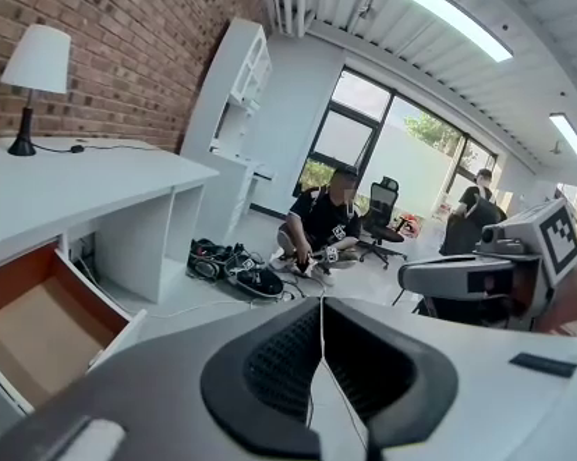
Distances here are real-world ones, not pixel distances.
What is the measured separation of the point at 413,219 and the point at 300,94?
9.299 feet

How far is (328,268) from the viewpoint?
1.966 meters

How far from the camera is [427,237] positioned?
3.041 meters

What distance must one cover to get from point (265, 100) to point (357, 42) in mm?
1601

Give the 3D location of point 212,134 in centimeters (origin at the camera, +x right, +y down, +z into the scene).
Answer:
(-64.8, -77.5, 160.7)

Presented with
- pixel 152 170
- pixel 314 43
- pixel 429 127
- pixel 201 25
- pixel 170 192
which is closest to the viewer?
pixel 152 170

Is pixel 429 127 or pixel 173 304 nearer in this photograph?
pixel 173 304

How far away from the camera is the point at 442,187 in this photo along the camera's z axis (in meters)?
3.218

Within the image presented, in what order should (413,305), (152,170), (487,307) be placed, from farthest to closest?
1. (413,305)
2. (152,170)
3. (487,307)

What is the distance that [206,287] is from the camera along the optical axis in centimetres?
138.3

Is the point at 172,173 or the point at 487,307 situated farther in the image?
the point at 172,173

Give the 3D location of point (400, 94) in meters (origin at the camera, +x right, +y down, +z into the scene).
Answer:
(1.826, -2.235, 2.713)

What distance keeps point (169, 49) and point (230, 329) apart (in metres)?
1.644

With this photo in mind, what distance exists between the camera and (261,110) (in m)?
2.666

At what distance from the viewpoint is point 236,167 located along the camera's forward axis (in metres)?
1.691

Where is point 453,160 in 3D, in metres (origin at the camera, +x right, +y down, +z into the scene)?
(3.057, -1.221, 3.059)

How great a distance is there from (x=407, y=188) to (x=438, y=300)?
3695 millimetres

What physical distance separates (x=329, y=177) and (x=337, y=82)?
1.512m

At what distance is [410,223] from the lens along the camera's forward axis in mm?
3288

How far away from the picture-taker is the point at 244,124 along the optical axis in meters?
2.283

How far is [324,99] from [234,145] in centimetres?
145.3

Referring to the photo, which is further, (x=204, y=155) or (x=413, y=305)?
(x=413, y=305)

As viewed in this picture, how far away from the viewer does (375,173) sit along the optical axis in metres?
3.184
